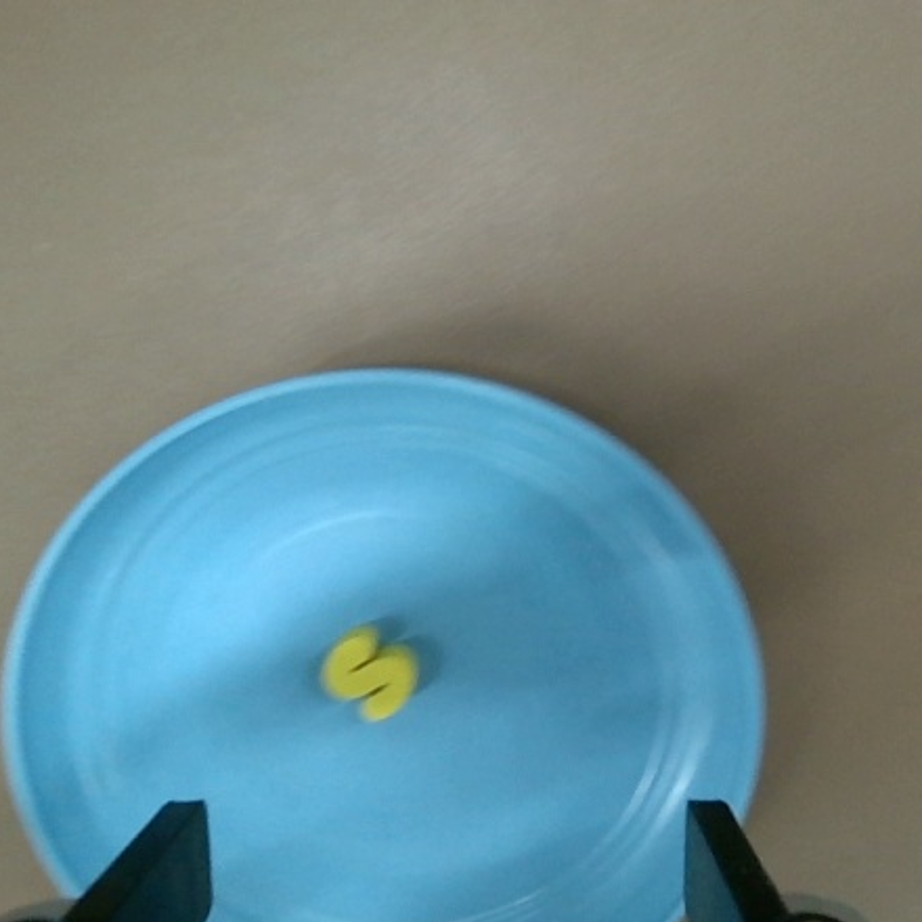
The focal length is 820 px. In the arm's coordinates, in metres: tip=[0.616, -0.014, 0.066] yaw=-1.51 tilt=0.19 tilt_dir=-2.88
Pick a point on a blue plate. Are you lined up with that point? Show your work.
Blue plate: at (474, 847)
Spot straight below the gripper: (454, 669)
Error right in the image ≈ 0.005 m
Error up in the image ≈ -0.056 m
Image right, in the arm's axes = (cos(yaw), sin(yaw)) = (cos(-1.51), sin(-1.51)) = (0.061, -0.998)
Image up, in the arm's axes = (-sin(yaw), cos(yaw)) = (0.998, 0.061)
Move = error right · image right + error up · image up = 0.005 · (0.061, -0.998) + (-0.056) · (0.998, 0.061) = (-0.056, -0.008) m
Target = tip + move = (0.616, -0.014) + (-0.056, -0.008) = (0.560, -0.022) m
Length of the move = √((-0.056)² + (-0.008)²) = 0.057 m
Lined up (within 0.02 m)? 0.057 ≥ 0.02, so no
